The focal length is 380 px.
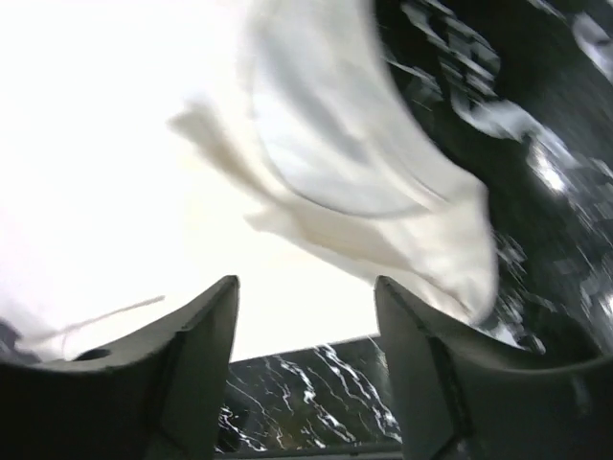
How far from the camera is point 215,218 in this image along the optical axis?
0.294 meters

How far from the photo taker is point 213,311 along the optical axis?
4.19 inches

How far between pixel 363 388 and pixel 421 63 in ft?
0.887

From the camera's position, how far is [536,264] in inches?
8.55

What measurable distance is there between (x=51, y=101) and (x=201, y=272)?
18.2cm

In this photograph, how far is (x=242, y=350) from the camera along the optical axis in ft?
1.229

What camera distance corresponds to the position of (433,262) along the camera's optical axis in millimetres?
242

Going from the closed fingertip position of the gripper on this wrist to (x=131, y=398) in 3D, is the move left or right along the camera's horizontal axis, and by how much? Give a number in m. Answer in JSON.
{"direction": "left", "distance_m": 0.026}

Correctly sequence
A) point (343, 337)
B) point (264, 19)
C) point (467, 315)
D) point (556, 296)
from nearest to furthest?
point (264, 19)
point (556, 296)
point (467, 315)
point (343, 337)

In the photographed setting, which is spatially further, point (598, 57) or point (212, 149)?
point (212, 149)

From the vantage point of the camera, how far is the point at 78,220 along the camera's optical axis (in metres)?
0.366

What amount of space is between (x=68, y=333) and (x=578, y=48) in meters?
0.598

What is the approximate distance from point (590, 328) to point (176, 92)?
0.300 metres

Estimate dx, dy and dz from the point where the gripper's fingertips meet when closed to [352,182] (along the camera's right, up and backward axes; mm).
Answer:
(28, 51, -85)

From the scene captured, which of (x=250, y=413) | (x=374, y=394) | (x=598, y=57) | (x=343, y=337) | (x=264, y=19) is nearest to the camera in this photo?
(x=598, y=57)

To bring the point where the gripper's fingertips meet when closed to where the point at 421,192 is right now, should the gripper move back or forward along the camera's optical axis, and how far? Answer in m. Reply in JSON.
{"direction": "forward", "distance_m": 0.071}

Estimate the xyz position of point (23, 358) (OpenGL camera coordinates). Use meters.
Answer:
(-0.496, -0.215, -0.640)

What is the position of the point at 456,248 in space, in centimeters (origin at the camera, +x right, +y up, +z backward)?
(9.0, -0.9, -23.1)

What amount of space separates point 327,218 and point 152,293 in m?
0.225

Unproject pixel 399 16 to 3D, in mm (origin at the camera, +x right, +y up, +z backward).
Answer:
(43, 105, -179)

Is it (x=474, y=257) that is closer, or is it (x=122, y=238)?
(x=474, y=257)

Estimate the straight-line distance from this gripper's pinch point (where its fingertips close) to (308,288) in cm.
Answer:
14.5

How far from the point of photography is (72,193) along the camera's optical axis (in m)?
0.347

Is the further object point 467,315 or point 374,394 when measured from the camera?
point 374,394

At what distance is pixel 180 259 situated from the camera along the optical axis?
13.23 inches

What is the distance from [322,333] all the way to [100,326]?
0.303 m

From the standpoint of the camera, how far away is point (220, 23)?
21.3 centimetres
